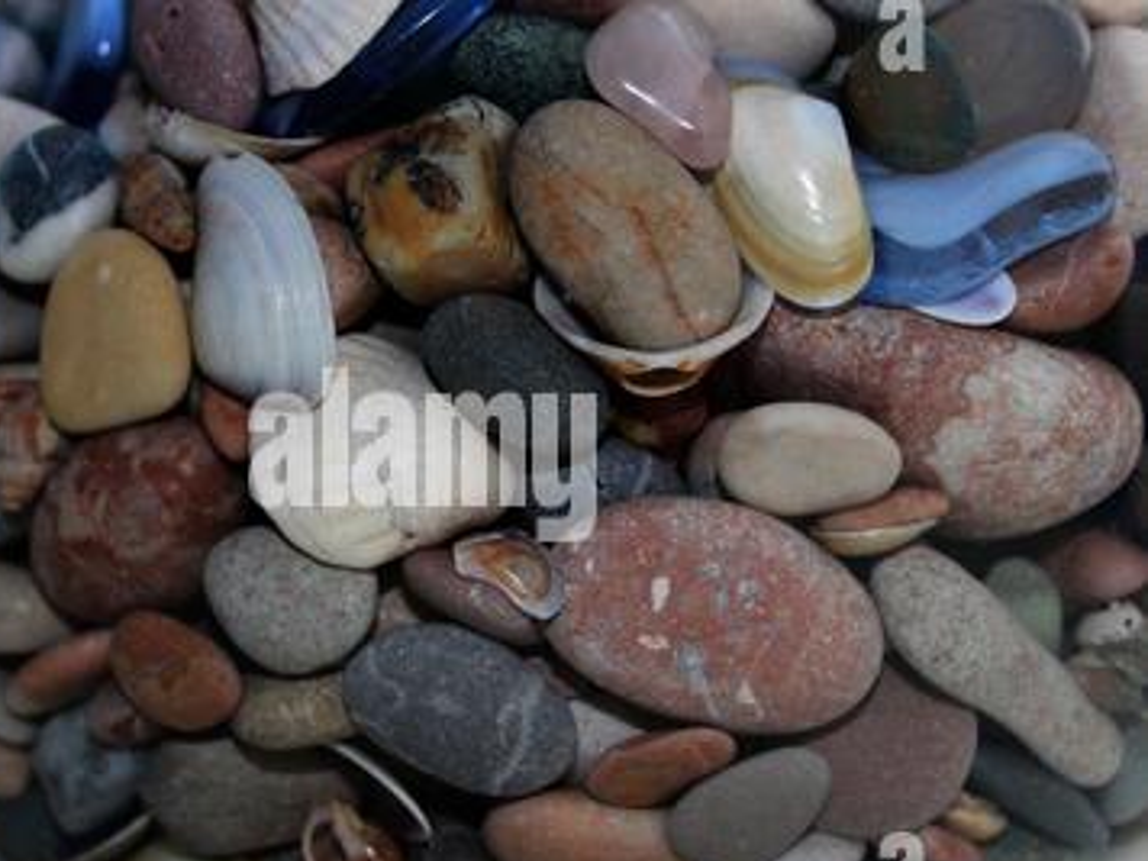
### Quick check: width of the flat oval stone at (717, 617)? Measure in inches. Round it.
Roughly 1 in

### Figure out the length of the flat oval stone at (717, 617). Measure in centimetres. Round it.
Roughly 4 cm

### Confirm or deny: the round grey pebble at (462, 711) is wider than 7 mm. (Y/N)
Y

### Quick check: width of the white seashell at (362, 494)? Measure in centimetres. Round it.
Roughly 3 cm

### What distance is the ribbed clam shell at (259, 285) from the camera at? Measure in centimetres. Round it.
Roughly 33 cm

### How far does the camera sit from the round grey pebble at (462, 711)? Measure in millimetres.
Roughly 340 mm

